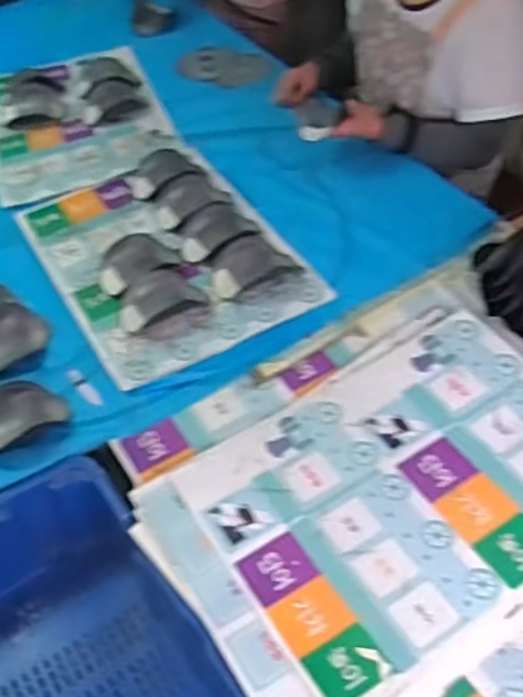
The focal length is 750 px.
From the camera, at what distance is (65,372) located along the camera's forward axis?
1.197m

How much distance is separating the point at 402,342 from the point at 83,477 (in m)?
0.532

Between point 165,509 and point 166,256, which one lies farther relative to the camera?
point 166,256

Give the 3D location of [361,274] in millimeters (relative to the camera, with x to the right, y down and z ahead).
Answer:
(173, -129, 1326)

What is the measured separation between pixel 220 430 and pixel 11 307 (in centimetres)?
44.3

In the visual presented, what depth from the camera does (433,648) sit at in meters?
0.878

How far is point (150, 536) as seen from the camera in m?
0.999

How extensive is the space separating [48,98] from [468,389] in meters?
1.230

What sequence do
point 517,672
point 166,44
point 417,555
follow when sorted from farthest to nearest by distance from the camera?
point 166,44
point 417,555
point 517,672

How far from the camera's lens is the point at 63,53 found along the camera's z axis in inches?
82.00

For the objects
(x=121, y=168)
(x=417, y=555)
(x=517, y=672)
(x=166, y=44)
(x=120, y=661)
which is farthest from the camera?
(x=166, y=44)

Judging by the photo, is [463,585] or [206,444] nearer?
[463,585]

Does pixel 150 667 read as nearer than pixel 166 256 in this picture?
Yes

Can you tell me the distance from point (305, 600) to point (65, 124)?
126.9 centimetres

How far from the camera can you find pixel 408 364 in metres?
1.162

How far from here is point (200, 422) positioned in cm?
113.0

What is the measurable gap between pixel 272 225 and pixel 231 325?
265 mm

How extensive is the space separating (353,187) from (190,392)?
23.78 inches

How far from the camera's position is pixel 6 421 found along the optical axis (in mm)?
1127

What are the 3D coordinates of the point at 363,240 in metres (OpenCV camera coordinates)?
(0.186, -0.197, 1.393)

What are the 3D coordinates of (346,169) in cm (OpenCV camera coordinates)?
(17.3, -36.7, 156.7)

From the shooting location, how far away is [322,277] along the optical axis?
52.33 inches

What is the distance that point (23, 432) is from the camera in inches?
43.79
